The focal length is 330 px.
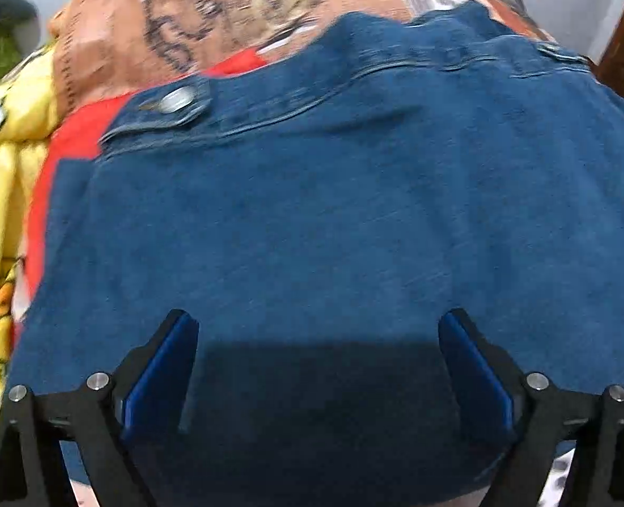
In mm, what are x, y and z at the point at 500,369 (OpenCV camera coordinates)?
(50, 32, 73)

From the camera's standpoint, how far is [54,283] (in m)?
0.125

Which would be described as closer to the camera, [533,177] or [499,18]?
[533,177]

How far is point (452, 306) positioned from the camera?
0.378ft

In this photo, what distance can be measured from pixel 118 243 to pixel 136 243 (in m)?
0.010

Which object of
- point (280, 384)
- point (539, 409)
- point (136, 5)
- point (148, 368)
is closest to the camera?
point (539, 409)

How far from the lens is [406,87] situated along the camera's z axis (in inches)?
5.17

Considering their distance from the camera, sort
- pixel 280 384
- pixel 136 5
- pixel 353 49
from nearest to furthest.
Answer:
pixel 280 384
pixel 353 49
pixel 136 5

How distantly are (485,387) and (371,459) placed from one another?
51 millimetres

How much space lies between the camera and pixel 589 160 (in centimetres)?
13.7

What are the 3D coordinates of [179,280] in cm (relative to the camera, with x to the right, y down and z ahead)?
(-5.5, 1.2, 12.7)

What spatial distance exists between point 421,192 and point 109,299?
142mm

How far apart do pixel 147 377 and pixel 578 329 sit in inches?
6.37

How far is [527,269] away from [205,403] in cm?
14.1

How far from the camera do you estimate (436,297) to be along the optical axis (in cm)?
11.6

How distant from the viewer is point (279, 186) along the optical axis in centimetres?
13.5

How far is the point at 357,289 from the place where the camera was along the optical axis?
0.119 metres

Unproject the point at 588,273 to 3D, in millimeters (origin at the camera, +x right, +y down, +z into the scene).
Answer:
(134, 13, 116)

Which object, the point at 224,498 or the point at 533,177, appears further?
the point at 533,177

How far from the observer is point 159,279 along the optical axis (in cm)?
12.7

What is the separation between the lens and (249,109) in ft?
0.472

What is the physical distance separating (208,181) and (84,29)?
0.903ft
